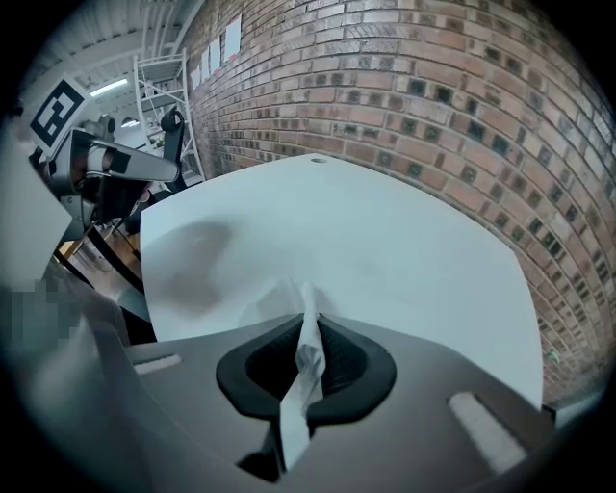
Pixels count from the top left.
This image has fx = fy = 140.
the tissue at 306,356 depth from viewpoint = 9.3 cm
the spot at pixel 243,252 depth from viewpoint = 15.6 cm
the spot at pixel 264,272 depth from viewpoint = 14.0 cm
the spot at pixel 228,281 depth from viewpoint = 12.9 cm
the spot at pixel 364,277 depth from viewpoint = 14.4 cm
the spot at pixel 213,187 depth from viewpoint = 27.5 cm
